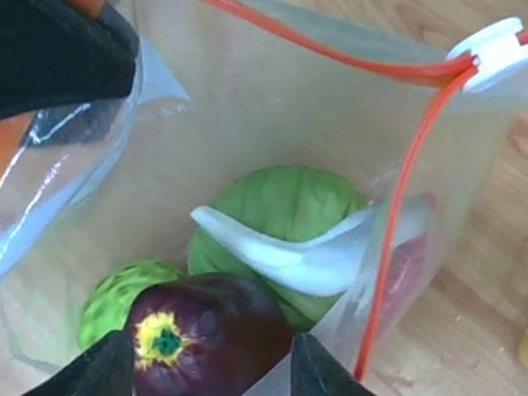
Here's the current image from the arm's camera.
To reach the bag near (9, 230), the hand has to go left.
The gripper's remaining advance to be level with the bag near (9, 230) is 4.3 centimeters.
